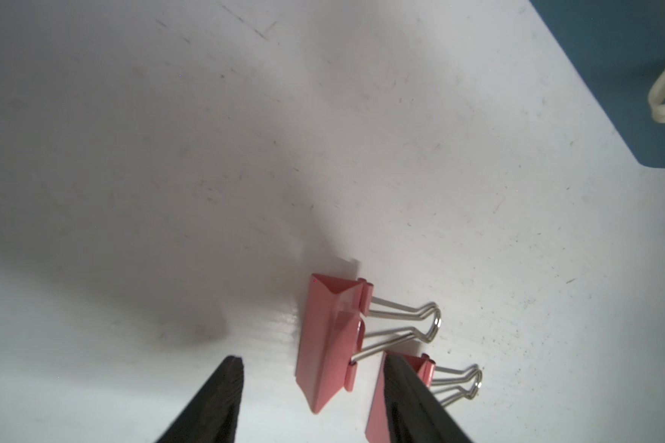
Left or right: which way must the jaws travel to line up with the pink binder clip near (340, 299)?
Right

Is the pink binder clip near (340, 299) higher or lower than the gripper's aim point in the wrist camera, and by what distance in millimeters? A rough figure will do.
16 millimetres up

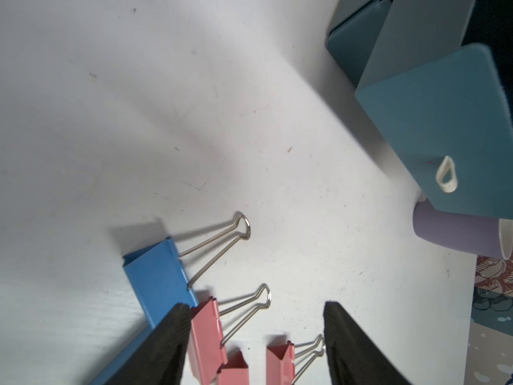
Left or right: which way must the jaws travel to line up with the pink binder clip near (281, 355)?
Right

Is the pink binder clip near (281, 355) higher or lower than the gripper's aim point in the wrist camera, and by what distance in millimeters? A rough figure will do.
128 millimetres down

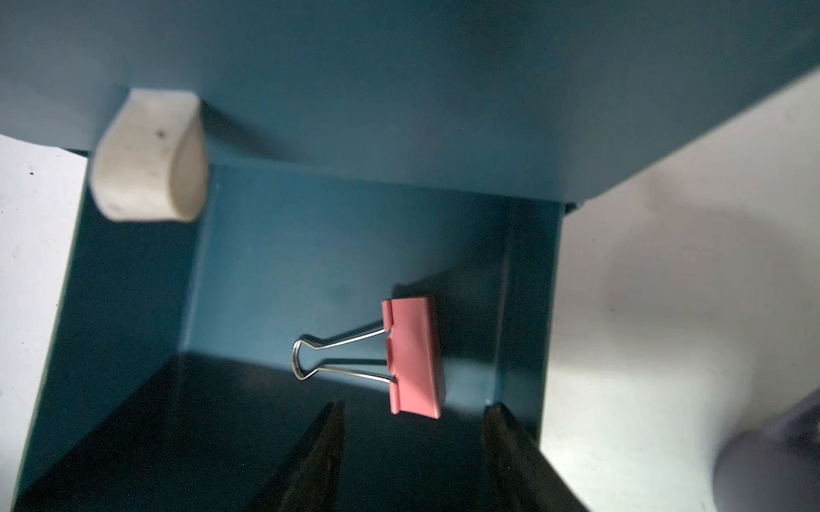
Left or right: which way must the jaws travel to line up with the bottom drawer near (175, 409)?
Left

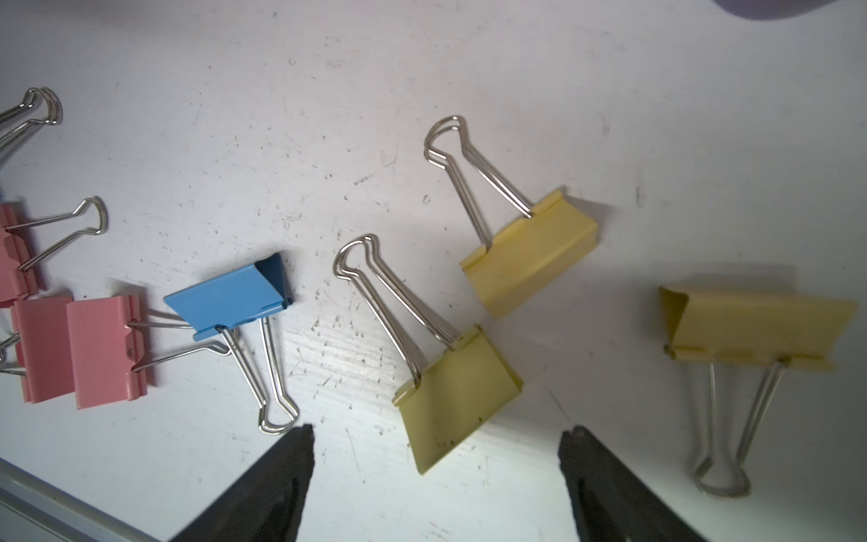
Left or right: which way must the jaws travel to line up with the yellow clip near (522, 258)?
Right

